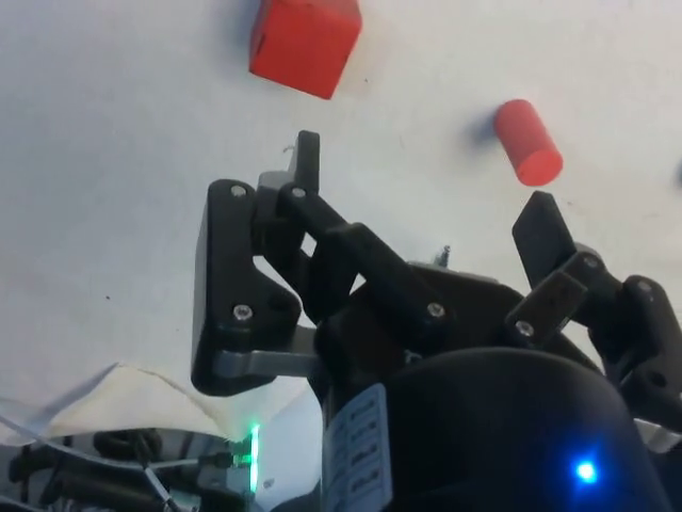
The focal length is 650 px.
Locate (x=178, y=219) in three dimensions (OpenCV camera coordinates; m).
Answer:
(-0.126, -0.037, 0.496)

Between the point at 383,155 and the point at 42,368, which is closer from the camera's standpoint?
the point at 383,155

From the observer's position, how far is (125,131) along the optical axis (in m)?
0.44

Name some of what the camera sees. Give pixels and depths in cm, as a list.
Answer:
- cube (304, 46): 35.7 cm

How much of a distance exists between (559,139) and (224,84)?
242mm

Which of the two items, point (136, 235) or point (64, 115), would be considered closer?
point (64, 115)

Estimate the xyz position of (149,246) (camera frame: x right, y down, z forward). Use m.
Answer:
(-0.153, -0.016, 0.513)

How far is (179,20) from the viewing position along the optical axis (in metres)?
0.39

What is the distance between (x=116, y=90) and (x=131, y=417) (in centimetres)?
35.1

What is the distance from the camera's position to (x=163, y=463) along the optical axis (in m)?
0.67

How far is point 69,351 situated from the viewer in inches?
23.16

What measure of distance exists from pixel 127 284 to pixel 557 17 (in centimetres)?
37.9

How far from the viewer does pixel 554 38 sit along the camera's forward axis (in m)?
0.42

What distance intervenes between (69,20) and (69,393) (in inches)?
14.66

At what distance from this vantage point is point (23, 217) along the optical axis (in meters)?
0.48

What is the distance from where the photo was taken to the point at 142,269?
52.8 centimetres

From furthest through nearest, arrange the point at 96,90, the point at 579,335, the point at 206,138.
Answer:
the point at 579,335, the point at 206,138, the point at 96,90

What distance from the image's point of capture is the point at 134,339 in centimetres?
58.5
